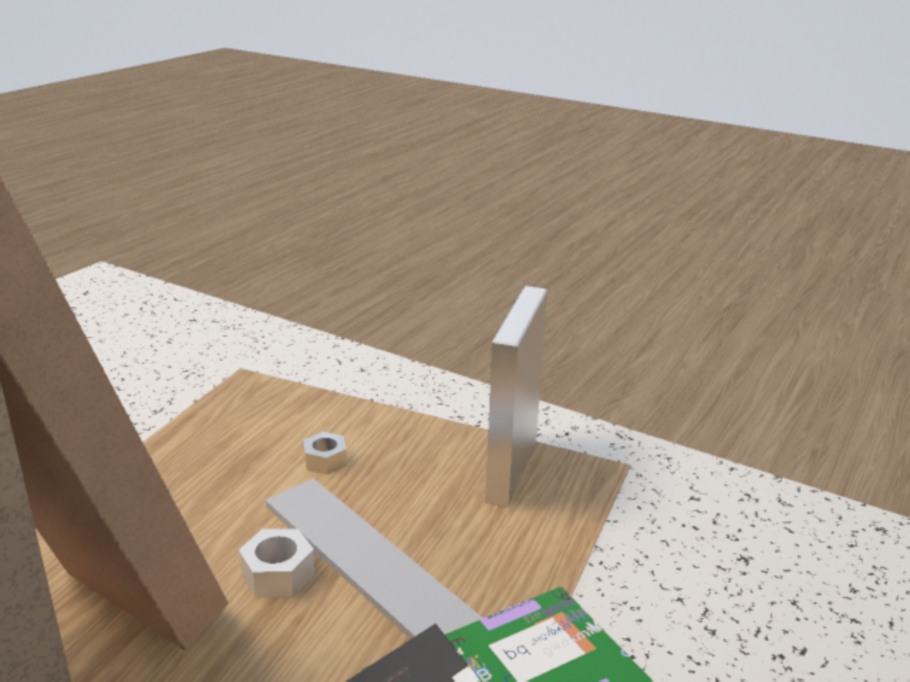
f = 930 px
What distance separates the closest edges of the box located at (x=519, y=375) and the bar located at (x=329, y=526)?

Approximately 2.1 in.

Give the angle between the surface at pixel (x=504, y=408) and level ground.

Approximately 90°.

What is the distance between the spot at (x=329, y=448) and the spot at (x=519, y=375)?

Approximately 4.4 in.

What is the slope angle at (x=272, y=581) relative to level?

Approximately 90°.

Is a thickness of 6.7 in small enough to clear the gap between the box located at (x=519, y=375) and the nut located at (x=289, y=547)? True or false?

False.

